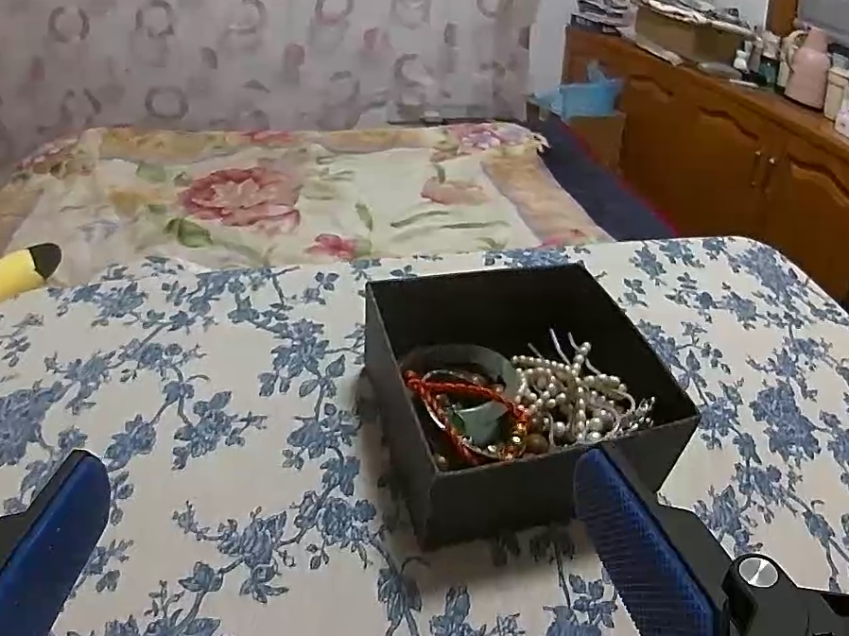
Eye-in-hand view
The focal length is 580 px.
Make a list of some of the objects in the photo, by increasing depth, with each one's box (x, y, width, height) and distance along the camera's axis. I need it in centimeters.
- red beaded bracelet: [404, 371, 126, 95]; 26.7 cm
- green bangle: [400, 344, 120, 104]; 27.0 cm
- pearl necklace: [511, 329, 142, 119]; 28.1 cm
- black open box: [365, 264, 334, 285]; 32.2 cm
- pink thermos: [784, 27, 47, 84]; 118.5 cm

